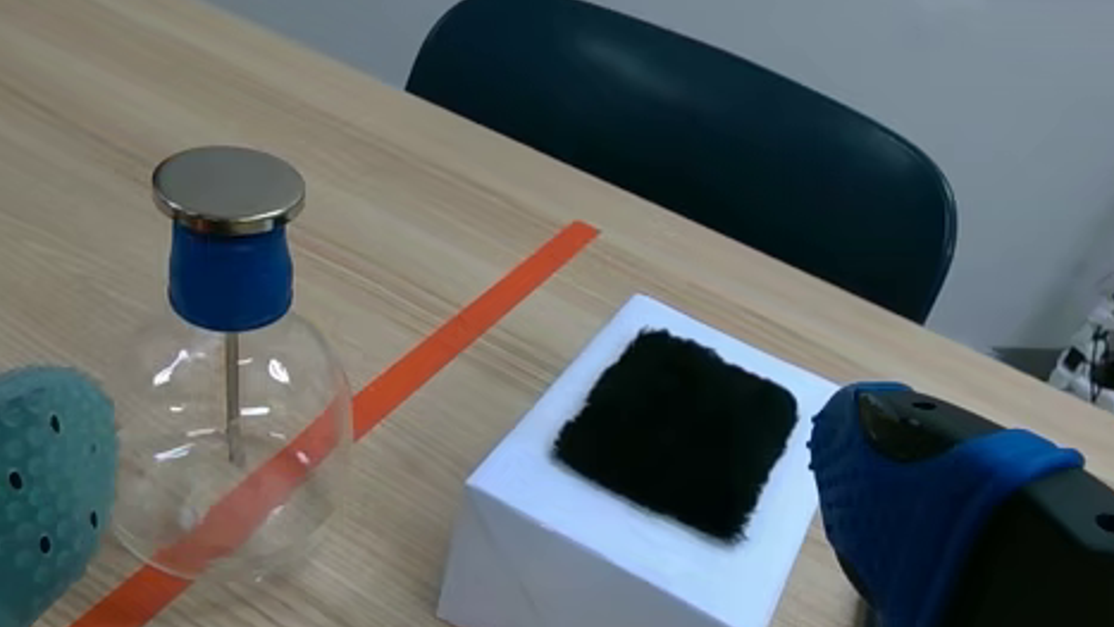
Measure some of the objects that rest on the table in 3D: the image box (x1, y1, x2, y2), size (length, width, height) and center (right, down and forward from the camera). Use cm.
clear glass flask: [115, 145, 353, 577]; [7.3, 6.9, 15.4]; [-11.3, 3.3, 32.4] cm

